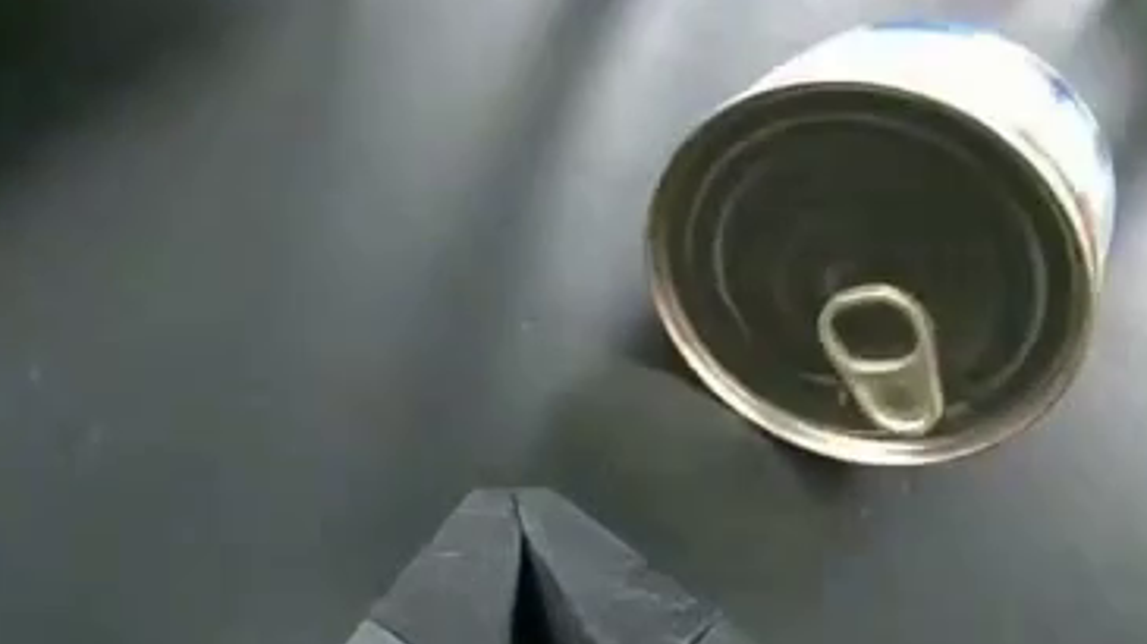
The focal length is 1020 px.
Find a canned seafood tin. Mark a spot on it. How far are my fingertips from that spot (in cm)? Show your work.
Where the fingertips would meet: pixel (521, 543), depth ≈ 11.0 cm
Canned seafood tin: pixel (878, 234), depth ≈ 18.2 cm
Forward = object depth - fingertip depth = 18.2 - 11.0 = 7.2 cm
Right of the fingertips ≈ 7.1 cm
Down from the fingertips ≈ -4.3 cm
Straight-line distance = √(forward² + right² + down²) = √(7.2² + 7.1² + (-4.3)²) = 11.0 cm
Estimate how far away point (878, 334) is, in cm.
19.2
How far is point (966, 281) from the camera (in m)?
0.178
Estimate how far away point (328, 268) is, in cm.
23.1
